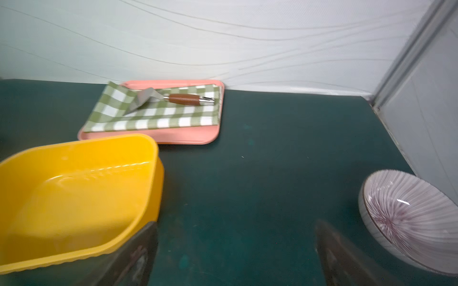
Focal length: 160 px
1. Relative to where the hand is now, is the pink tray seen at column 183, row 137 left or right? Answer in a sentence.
Aligning the TCP with the pink tray seen at column 183, row 137 requires a shift to the left.
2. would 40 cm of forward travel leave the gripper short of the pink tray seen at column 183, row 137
Nope.
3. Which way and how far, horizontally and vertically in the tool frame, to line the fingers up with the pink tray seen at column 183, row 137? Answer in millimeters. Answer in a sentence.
The alignment correction needed for the pink tray seen at column 183, row 137 in the end effector's frame is 111 mm left and 67 mm down.
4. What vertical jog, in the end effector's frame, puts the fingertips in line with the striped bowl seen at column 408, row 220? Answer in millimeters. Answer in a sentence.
The up/down offset of the striped bowl seen at column 408, row 220 from the tool axis, in the tool frame, is 115 mm down.
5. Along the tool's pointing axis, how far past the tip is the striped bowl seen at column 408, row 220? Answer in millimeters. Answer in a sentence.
The forward offset of the striped bowl seen at column 408, row 220 from the gripper's fingertips along the gripper's pointing direction is 100 mm.
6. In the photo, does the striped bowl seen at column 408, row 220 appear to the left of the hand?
Nope.
